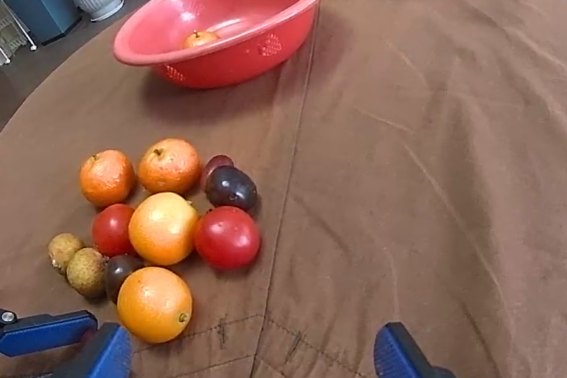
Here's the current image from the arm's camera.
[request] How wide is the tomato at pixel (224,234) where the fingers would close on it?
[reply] about 3.3 cm
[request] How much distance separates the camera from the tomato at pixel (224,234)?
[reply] about 19.3 cm
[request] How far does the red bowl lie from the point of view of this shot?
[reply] about 36.5 cm
